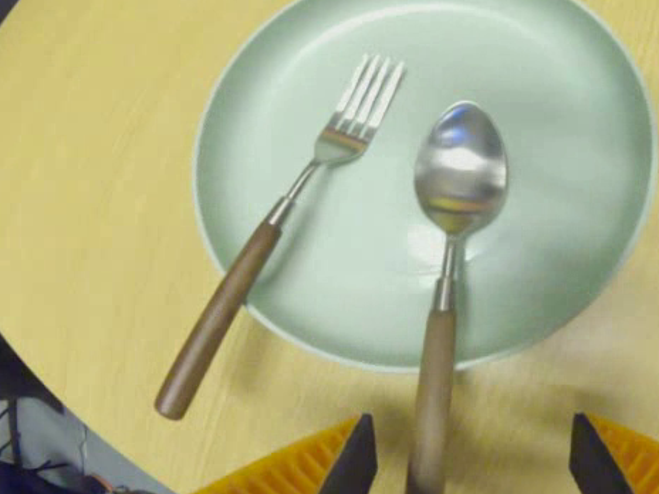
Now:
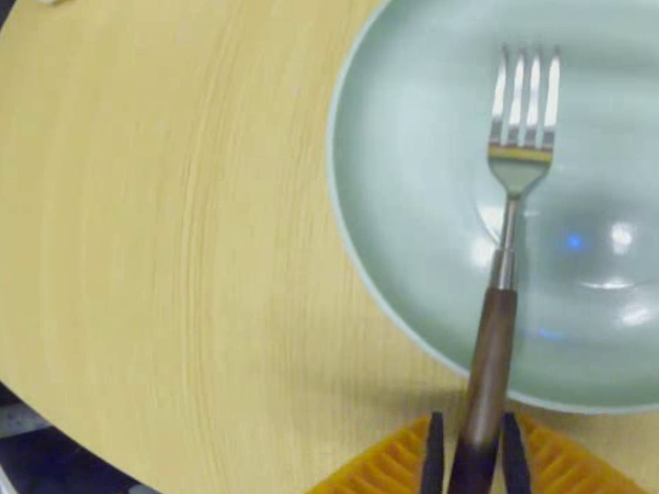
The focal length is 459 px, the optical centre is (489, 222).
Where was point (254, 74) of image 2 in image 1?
[202, 42]
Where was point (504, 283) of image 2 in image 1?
[268, 229]
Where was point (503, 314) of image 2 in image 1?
[254, 250]
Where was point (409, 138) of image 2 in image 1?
[265, 112]
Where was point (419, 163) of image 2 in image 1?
[263, 132]
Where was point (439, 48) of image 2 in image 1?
[316, 51]
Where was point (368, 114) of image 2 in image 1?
[244, 88]
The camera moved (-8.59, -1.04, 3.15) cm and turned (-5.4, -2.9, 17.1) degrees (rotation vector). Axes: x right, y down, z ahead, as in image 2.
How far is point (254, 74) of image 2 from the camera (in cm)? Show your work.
In image 1: (202, 42)
Lens distortion: too large to triangulate
Depth ≈ 18.8 cm
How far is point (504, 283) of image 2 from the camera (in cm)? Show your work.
In image 1: (268, 229)
Lens distortion: too large to triangulate
Depth ≈ 15.0 cm
